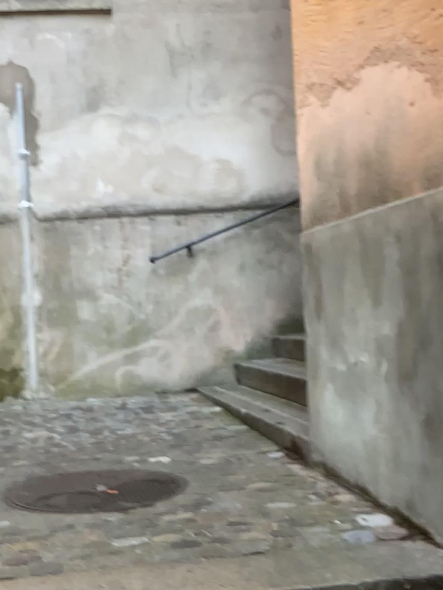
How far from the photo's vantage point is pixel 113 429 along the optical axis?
4416 millimetres

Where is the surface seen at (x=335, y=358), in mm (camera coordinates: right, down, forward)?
(425, 235, 3185)

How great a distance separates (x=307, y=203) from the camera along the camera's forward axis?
335 centimetres

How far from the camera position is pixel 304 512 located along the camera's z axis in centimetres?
277

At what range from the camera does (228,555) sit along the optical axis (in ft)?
7.79

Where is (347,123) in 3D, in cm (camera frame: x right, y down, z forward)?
(44, -60, 300)

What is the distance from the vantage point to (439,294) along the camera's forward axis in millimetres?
2372

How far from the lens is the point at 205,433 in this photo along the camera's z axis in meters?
4.16

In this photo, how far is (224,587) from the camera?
7.09ft

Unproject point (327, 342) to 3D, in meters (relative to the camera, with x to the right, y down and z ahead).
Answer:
(0.40, 0.18, 3.26)

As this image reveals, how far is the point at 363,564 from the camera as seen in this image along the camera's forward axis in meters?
2.32

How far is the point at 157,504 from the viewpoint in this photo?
292 centimetres
